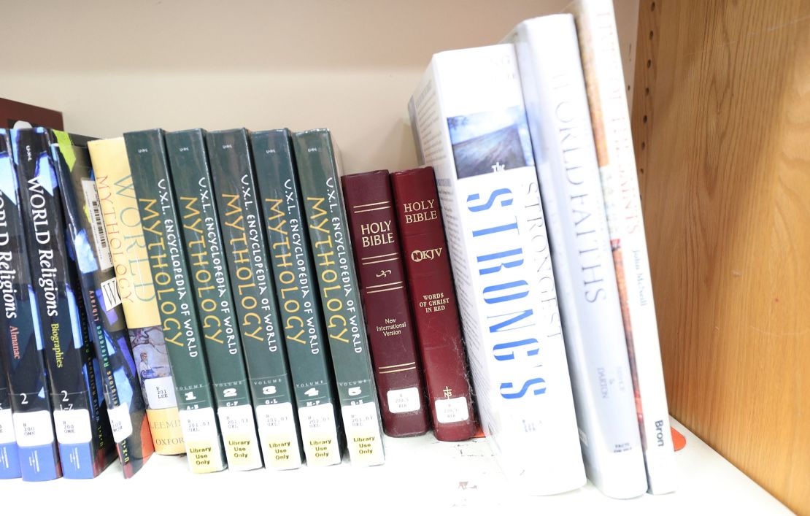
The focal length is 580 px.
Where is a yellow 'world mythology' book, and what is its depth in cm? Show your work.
Pixel: (136, 291)
Endpoints: (104, 140), (172, 454)
Apparent size = √((172 - 104)² + (454 - 140)²) = 321 px
Physical size ≈ 22.5 cm
Distance from the camera = focal length · physical size / apparent size = 580 · 22.5 / 321 = 40.7 cm
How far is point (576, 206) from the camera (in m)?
0.336
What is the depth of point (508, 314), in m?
0.352
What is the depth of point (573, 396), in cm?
36.9
